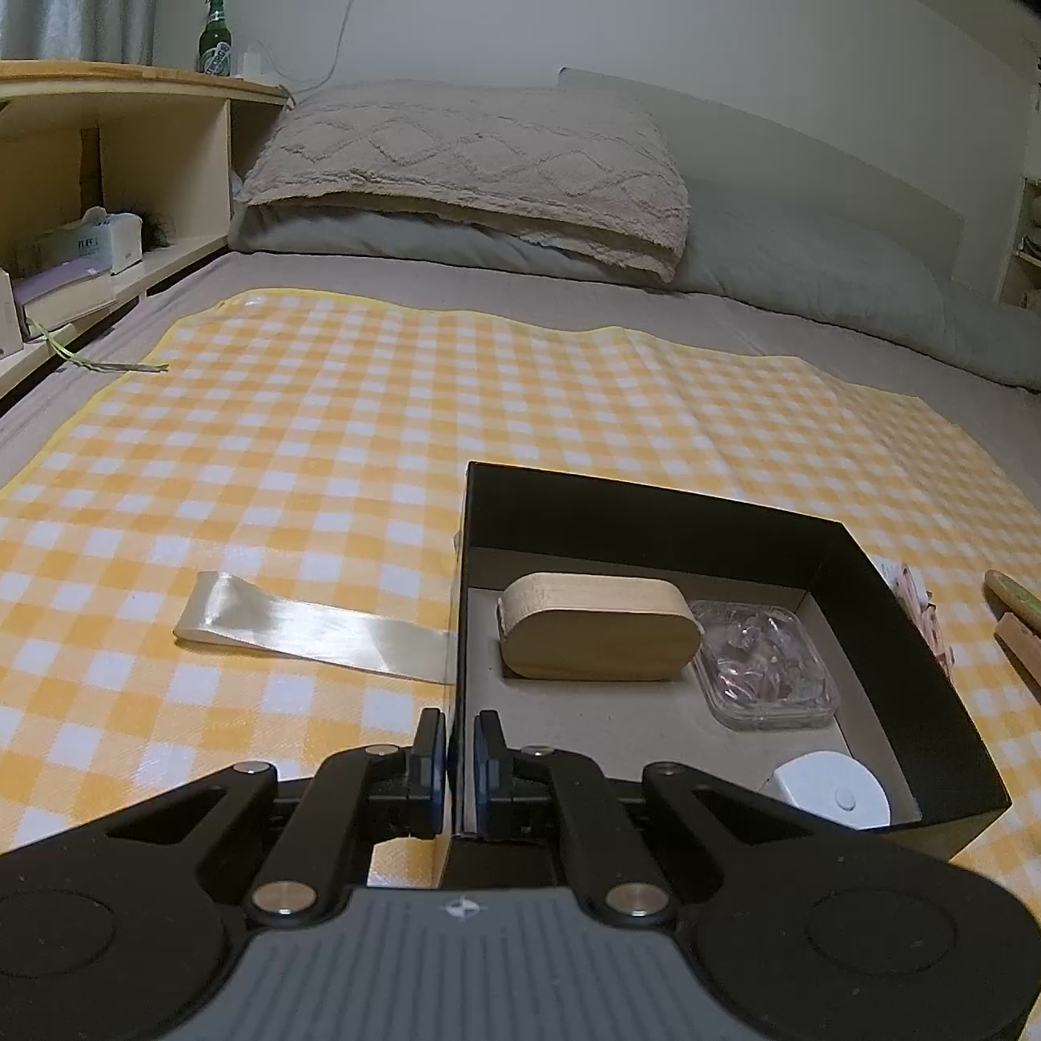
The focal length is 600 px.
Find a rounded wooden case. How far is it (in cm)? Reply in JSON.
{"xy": [596, 629], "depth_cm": 22.5}
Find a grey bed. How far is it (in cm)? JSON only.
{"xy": [381, 281], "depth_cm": 69.3}
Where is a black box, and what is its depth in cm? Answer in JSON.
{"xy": [655, 504], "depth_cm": 25.2}
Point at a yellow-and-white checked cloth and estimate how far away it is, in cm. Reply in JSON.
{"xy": [303, 448], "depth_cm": 35.9}
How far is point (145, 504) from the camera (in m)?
0.290
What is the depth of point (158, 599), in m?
0.241
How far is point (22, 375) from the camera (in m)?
0.385
